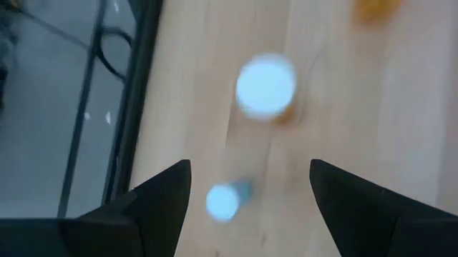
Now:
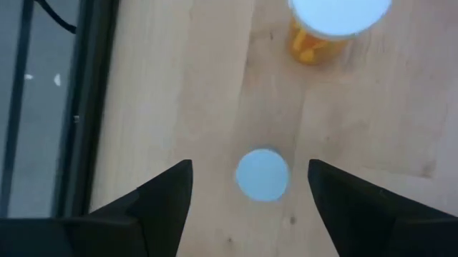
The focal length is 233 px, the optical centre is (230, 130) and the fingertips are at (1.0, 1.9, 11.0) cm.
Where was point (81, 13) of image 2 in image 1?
[129, 66]
